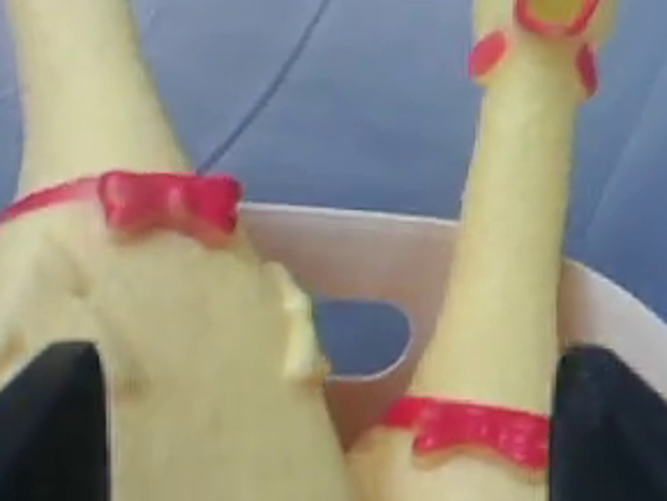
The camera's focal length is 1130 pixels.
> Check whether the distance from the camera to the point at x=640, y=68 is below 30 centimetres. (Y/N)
N
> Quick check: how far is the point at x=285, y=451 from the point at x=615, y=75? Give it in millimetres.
355 millimetres
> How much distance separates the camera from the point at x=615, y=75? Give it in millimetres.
526 millimetres
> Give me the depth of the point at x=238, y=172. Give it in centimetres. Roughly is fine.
54 centimetres
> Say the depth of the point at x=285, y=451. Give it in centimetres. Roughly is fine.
22 centimetres
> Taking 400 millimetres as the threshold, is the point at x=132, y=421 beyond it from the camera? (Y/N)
N
